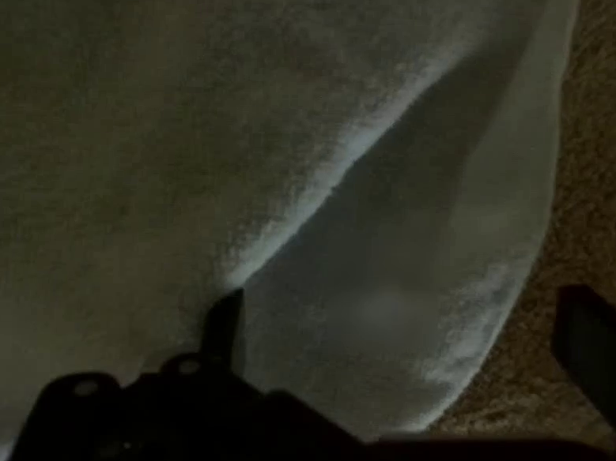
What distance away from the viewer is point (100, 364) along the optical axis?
0.148 meters

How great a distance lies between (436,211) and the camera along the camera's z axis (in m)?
0.169

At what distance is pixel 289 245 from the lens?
0.169 m

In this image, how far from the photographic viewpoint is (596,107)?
0.602 ft

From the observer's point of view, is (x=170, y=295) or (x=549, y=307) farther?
(x=549, y=307)

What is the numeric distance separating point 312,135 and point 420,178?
0.146 ft

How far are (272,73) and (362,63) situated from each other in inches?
0.86

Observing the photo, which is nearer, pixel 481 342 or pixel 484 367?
pixel 481 342

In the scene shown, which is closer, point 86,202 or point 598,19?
point 86,202

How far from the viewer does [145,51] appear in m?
0.145

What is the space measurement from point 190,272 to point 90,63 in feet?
0.199

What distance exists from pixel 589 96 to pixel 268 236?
112mm

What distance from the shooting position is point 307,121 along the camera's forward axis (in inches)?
5.45

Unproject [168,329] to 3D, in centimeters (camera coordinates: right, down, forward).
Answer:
(-3.5, 2.5, 14.6)

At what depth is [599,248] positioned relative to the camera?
19.9cm

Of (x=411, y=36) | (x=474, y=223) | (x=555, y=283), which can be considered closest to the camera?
(x=411, y=36)

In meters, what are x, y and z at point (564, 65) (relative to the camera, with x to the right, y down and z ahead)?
(0.071, -0.046, 0.163)

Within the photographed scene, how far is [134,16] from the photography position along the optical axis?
145 millimetres

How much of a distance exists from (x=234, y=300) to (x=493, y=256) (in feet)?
0.244

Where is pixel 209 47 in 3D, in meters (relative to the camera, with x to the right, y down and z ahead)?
(-0.024, -0.044, 0.139)

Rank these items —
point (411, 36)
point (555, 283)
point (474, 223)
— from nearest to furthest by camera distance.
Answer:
point (411, 36), point (474, 223), point (555, 283)

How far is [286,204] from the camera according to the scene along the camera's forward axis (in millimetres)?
145
